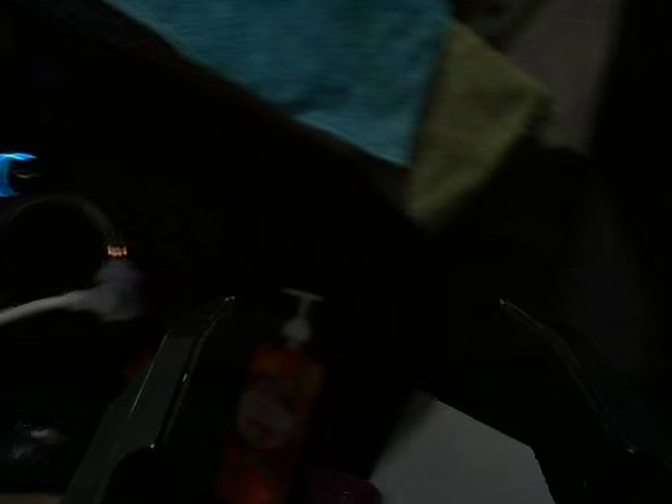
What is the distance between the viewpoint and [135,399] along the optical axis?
0.07 m

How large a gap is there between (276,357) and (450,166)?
0.29 m

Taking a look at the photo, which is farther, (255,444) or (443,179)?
(255,444)

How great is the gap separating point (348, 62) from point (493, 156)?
17.0 centimetres

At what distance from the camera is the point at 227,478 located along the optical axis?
50.9 centimetres

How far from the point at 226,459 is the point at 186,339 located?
495mm

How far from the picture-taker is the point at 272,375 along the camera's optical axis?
514 mm

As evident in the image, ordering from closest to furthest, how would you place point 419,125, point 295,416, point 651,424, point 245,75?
point 651,424 < point 245,75 < point 419,125 < point 295,416

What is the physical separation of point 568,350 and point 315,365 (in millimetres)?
453

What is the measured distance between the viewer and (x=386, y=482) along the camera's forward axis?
54.4 cm

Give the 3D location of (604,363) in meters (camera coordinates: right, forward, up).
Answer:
(0.047, 0.079, -0.020)

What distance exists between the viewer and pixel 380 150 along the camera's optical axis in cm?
32.7

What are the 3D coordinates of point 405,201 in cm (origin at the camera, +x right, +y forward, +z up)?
(5.9, 38.2, 4.4)

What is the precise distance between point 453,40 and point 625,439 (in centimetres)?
35.3

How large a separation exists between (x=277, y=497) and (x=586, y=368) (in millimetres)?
500

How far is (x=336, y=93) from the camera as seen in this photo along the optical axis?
11.72 inches

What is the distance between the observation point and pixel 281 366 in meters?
0.51

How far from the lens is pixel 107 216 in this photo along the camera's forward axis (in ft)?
1.75

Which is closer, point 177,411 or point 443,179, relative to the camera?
point 177,411

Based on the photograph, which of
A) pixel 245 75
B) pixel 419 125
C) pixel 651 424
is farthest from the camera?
pixel 419 125

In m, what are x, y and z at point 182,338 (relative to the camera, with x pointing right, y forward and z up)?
(-0.029, 0.084, -0.016)

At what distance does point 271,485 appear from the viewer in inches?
19.34
